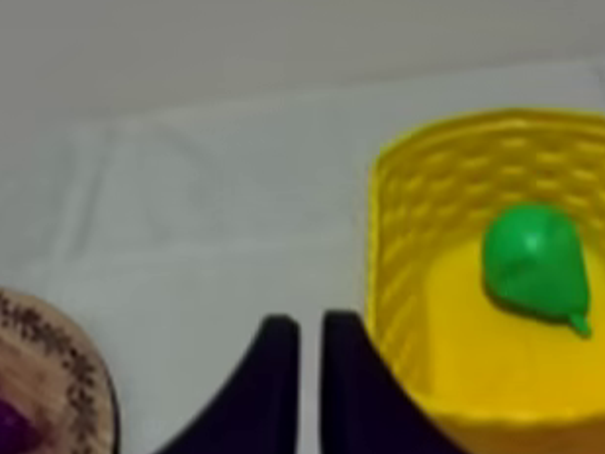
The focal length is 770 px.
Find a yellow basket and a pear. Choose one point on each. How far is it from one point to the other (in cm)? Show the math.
Yellow basket: pixel (602, 429), depth ≈ 30.6 cm
Pear: pixel (533, 265), depth ≈ 43.6 cm
Difference across the image ≈ 5.7 cm
Depth difference = 43.6 - 30.6 = 13.0 cm
Total distance = sqrt(difference across the image^2 + depth difference^2) = sqrt(5.7^2 + 13.0^2) = 14.2 cm
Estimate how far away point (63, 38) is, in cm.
64.2
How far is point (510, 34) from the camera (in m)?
0.66
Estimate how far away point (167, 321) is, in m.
0.50
